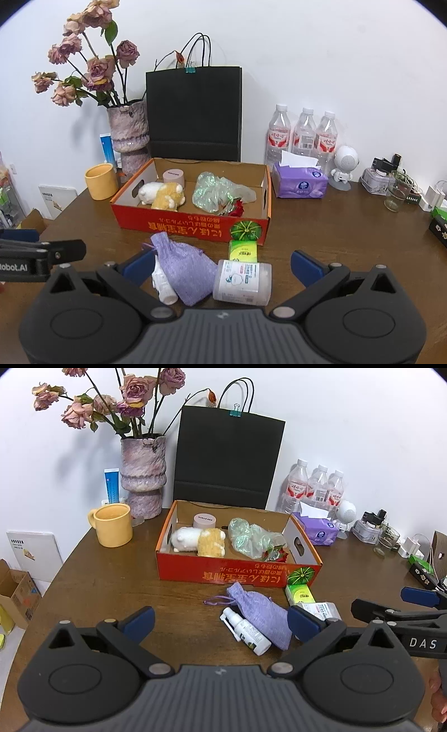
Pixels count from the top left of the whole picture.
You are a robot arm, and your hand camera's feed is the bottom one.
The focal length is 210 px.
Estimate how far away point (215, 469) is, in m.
0.48
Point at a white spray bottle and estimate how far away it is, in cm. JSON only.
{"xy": [247, 633], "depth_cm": 29.9}
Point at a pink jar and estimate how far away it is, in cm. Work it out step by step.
Location: (204, 519)
Opposite edges: (193, 520), (216, 520)
Span in the image = 216 - 193 = 23 px
Real span: about 5.5 cm
Distance from the camera = focal length * real span / span in the image = 210 * 5.5 / 23 = 50.2 cm
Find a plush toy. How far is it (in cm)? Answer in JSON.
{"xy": [199, 539], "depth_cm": 43.8}
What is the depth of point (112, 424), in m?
0.38
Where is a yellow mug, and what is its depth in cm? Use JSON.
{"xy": [112, 525], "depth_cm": 42.0}
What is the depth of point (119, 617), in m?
0.31
